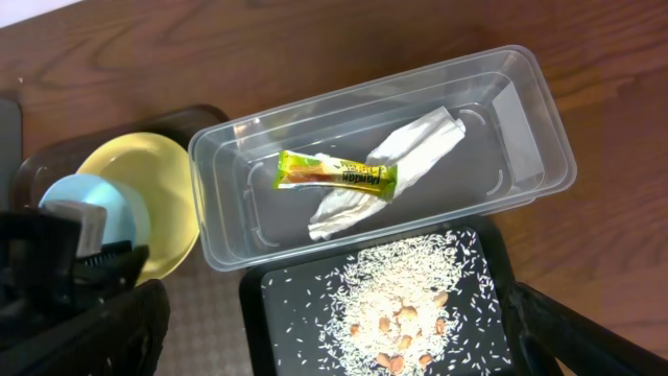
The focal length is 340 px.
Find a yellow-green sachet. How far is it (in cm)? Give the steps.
Pixel: (334, 171)
Edge pixels: (277, 169), (395, 180)
Size in the image = sqrt((395 - 277)**2 + (180 - 169)**2) = 119 px
Actual size ~ 13.0 cm
Distance = focal length * actual size / size in the image = 340 * 13.0 / 119 = 37.1 cm
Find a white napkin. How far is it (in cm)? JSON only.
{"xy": [419, 146], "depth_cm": 35.9}
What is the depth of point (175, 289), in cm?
39.9
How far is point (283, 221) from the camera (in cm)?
39.0
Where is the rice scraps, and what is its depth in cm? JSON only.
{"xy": [406, 303], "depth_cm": 35.9}
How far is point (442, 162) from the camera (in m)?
0.37
